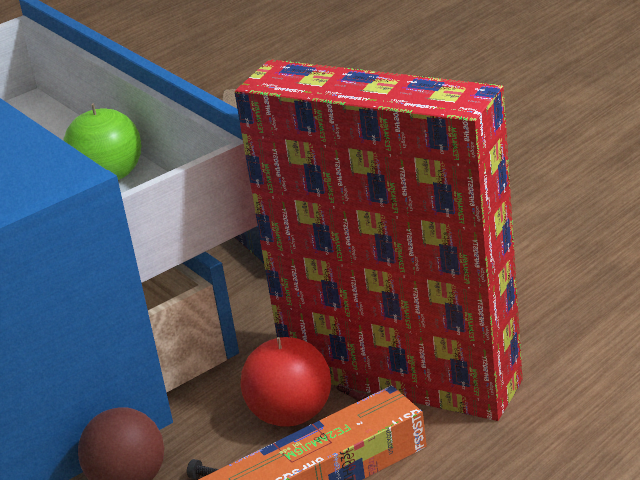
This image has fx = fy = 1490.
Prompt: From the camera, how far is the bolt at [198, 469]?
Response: From the viewpoint of this photo, the bolt at [198, 469] is 1164 millimetres away.

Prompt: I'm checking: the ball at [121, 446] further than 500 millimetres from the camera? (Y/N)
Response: Y

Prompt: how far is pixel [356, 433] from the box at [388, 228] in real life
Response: As the crow flies, the box at [388, 228] to pixel [356, 433] is 159 millimetres.

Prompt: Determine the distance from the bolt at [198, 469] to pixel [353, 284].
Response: Measured point to point, the bolt at [198, 469] and pixel [353, 284] are 189 millimetres apart.

